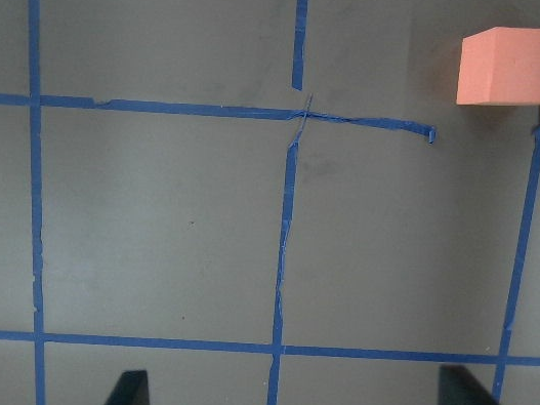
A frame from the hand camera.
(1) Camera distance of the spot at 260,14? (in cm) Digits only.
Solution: 43.2
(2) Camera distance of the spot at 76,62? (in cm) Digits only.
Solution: 43.1
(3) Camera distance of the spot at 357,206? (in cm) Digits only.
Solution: 46.6
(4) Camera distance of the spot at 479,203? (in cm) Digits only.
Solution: 47.1
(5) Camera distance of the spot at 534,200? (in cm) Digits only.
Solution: 47.3
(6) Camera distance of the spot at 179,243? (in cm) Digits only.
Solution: 46.5
